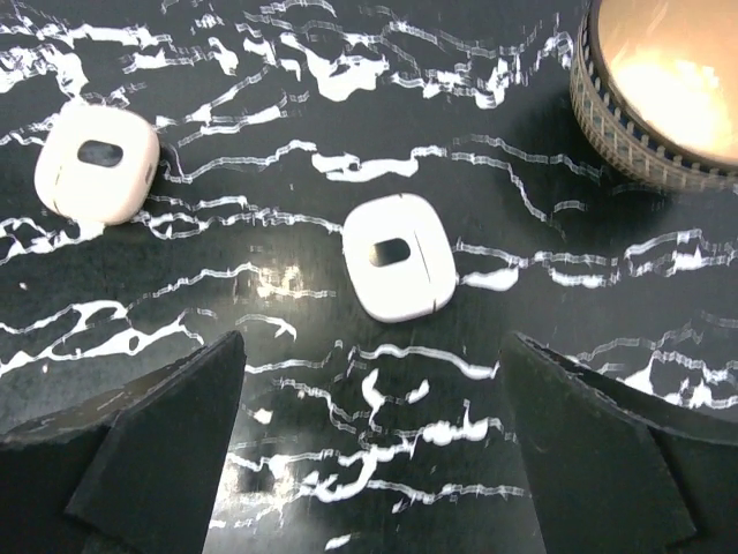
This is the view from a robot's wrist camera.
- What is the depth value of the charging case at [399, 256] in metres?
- Close to 0.190 meters.
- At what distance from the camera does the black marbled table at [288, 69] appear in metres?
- Around 0.236 meters.
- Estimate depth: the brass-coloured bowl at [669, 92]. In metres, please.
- Looks like 0.225 meters.
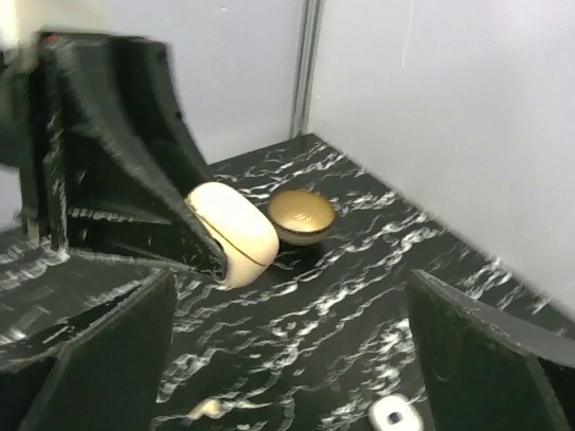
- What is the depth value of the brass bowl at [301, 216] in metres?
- Close to 0.697 meters.
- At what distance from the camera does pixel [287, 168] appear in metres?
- Around 0.859 meters.
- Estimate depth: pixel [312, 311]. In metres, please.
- Looks like 0.589 meters.
